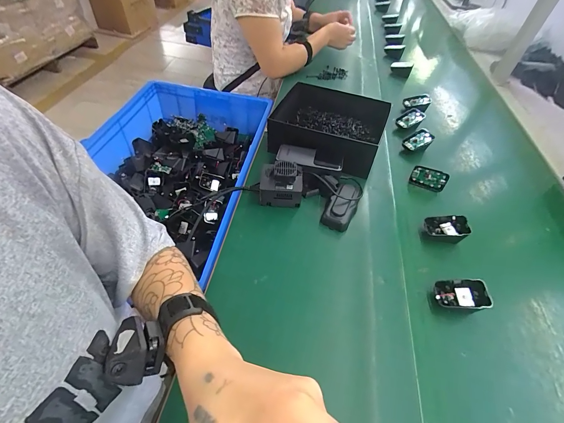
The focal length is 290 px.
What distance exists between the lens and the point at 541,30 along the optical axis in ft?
3.61

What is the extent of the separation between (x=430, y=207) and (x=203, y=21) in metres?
1.51

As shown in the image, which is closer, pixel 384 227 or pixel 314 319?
pixel 314 319

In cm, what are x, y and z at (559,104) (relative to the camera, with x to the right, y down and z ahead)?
(94.4, -36.3, 97.8)

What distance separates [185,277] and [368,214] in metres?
0.37

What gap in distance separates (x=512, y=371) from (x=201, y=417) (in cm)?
42.6

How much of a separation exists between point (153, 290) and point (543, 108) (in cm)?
131.3

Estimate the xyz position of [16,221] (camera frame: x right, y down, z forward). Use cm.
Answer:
(-16.5, 0.6, 17.8)

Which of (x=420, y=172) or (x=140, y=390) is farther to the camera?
(x=420, y=172)

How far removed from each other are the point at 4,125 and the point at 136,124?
703 millimetres

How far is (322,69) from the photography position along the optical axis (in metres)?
0.95

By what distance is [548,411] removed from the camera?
0.36 metres

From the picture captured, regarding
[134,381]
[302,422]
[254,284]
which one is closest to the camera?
[302,422]

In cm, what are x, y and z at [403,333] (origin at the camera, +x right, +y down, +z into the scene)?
(17.0, 17.0, 40.1)

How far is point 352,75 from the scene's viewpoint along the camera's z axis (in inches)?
37.76

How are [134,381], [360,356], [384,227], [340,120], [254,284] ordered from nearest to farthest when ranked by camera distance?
1. [134,381]
2. [360,356]
3. [254,284]
4. [384,227]
5. [340,120]

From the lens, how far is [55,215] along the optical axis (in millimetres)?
212

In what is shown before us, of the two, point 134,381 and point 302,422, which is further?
point 134,381

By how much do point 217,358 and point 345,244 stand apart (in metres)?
0.33

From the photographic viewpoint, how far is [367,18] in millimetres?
1498

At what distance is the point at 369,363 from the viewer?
38.1cm

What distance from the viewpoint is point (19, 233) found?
18.1 centimetres

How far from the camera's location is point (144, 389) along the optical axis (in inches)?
12.90
